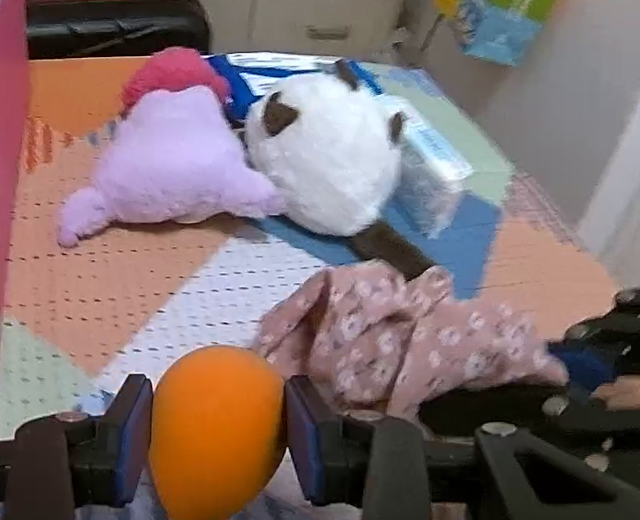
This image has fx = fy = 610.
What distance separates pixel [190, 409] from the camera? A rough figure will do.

roughly 142 mm

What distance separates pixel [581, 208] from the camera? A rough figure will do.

roughly 886 mm

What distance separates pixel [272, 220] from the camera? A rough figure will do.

roughly 323 mm

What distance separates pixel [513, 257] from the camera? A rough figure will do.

roughly 345 mm

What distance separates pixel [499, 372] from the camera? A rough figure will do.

roughly 172 mm

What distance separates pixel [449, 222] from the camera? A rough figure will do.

roughly 346 mm

